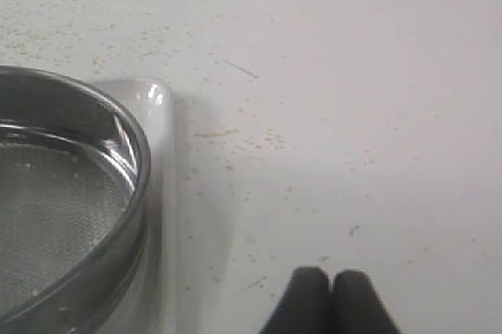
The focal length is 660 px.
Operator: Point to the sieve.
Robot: column 26, row 213
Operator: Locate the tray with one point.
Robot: column 166, row 254
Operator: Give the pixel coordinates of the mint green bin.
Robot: No mint green bin in this image.
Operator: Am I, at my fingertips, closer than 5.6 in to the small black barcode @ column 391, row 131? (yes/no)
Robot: Not in this picture.
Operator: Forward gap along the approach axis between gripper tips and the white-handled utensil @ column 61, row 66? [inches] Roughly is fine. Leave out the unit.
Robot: Not in view.
